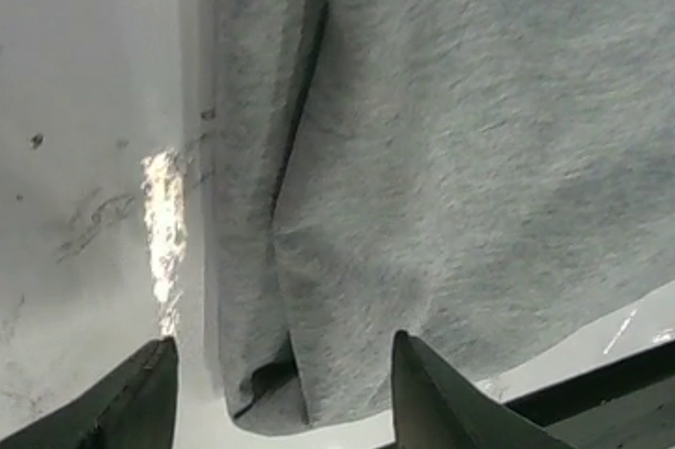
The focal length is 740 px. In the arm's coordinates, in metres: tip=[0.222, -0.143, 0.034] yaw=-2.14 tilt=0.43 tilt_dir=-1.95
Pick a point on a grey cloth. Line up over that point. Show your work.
Grey cloth: pixel (533, 45)
Spot straight below the gripper: (242, 281)
Error right in the picture: about 0.061 m
Error up in the picture: about 0.047 m
Picture right, in the arm's axes = (cos(yaw), sin(yaw)) = (cos(-2.14), sin(-2.14)) = (-0.539, -0.842)
Picture up, in the arm's axes = (-sin(yaw), cos(yaw)) = (0.842, -0.539)
Move = error right * picture right + error up * picture up = 0.061 * (-0.539, -0.842) + 0.047 * (0.842, -0.539) = (0.007, -0.077) m
Target = tip + move = (0.222, -0.143) + (0.007, -0.077) = (0.229, -0.220) m
Distance to move = sqrt(0.007^2 + (-0.077)^2) = 0.077 m
Lined up before the move (within 0.02 m)? 0.077 >= 0.02, so no
